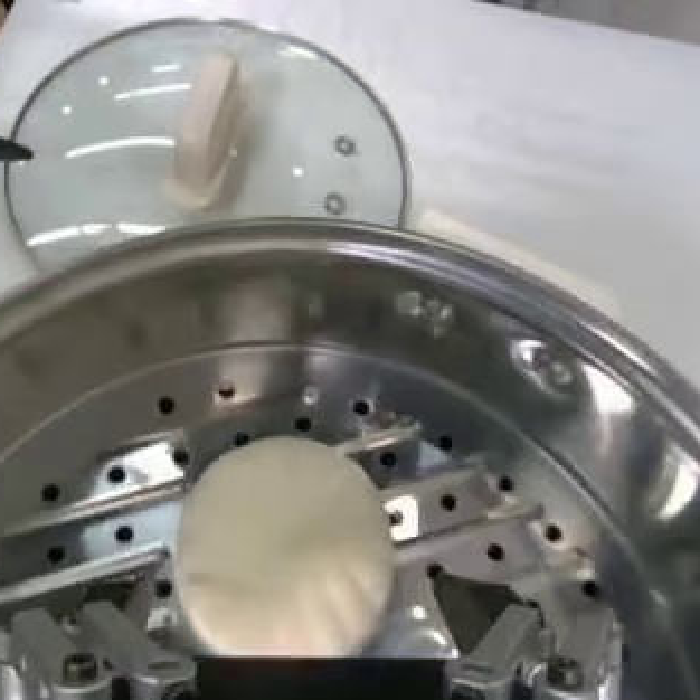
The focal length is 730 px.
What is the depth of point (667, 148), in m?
0.563
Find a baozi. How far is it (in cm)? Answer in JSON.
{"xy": [285, 544], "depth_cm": 23.2}
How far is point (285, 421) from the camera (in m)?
0.289
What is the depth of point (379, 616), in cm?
25.3
